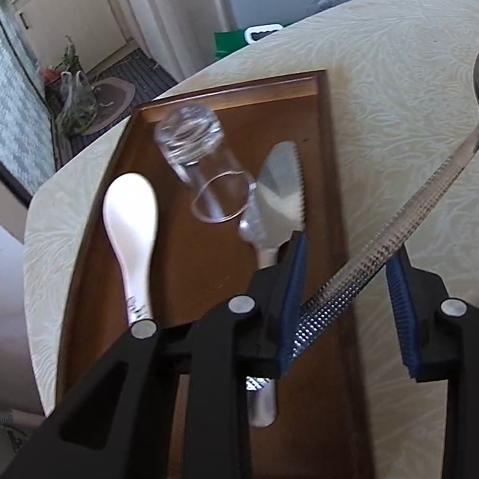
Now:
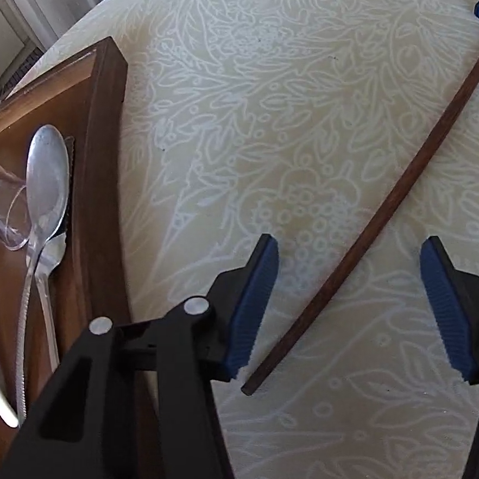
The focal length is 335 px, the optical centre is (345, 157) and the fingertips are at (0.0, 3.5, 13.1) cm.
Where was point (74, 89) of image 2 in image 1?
[285, 102]
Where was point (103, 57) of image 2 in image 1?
[322, 84]
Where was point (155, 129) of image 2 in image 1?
[372, 155]
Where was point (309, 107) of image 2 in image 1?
out of view
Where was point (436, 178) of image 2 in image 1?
out of view
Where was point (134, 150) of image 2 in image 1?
[354, 166]
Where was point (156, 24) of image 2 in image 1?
[350, 69]
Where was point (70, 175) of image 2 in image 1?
[301, 174]
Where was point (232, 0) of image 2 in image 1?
[417, 66]
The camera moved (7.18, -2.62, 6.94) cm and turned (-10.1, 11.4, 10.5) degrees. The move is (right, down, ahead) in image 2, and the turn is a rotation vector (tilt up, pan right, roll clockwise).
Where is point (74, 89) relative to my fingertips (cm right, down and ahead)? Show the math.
In image 1: (285, 102)
Lens distortion: too large to triangulate
Estimated depth ≈ 17.0 cm
Right of the camera ≈ -18.7 cm
Down from the camera ≈ -4.7 cm
Offset = (right, down, depth) − fingertips = (-18.7, -4.7, 17.0) − (0.0, 3.5, 13.1) = (-18.7, -8.2, 3.9) cm
Would the fingertips close on that exact spot? no
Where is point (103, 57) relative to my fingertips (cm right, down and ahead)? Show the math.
In image 1: (322, 84)
Lens distortion: too large to triangulate
Estimated depth ≈ 15.8 cm
Right of the camera ≈ -14.8 cm
Down from the camera ≈ -6.1 cm
Offset = (right, down, depth) − fingertips = (-14.8, -6.1, 15.8) − (0.0, 3.5, 13.1) = (-14.8, -9.6, 2.7) cm
Would the fingertips close on that exact spot? no
